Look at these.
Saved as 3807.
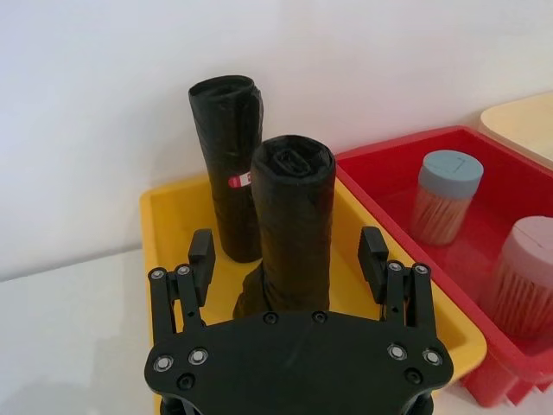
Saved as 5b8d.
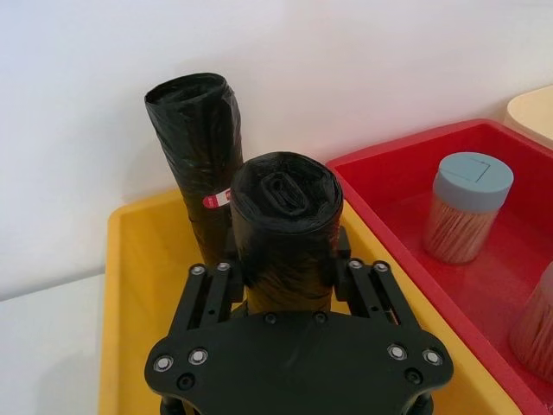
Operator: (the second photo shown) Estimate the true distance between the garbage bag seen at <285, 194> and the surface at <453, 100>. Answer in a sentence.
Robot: The estimated distance from the surface at <453, 100> to the garbage bag seen at <285, 194> is 10.8 inches.
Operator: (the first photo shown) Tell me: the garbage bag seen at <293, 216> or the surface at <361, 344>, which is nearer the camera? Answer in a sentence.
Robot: Depth-wise, of the garbage bag seen at <293, 216> and the surface at <361, 344>, the nearer is the surface at <361, 344>.
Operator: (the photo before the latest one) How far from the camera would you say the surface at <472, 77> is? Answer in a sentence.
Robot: Relative to the camera, the surface at <472, 77> sits at a depth of 15.0 inches.
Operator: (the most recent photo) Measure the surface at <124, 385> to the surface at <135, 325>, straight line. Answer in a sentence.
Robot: Taking depth into account, the surface at <124, 385> and the surface at <135, 325> are 2.0 inches apart.
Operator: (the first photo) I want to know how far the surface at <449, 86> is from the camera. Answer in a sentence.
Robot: The surface at <449, 86> has a depth from the camera of 14.9 inches.
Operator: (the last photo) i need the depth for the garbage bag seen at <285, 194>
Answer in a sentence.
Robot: The distance from the camera to the garbage bag seen at <285, 194> is 5.5 inches.
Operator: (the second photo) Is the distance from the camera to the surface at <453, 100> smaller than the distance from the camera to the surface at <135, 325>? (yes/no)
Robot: no
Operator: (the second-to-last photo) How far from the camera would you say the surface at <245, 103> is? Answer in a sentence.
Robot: The estimated depth of the surface at <245, 103> from the camera is 9.9 inches.
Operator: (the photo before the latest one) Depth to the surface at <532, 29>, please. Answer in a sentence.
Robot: The surface at <532, 29> lies at roughly 14.7 inches from the camera.
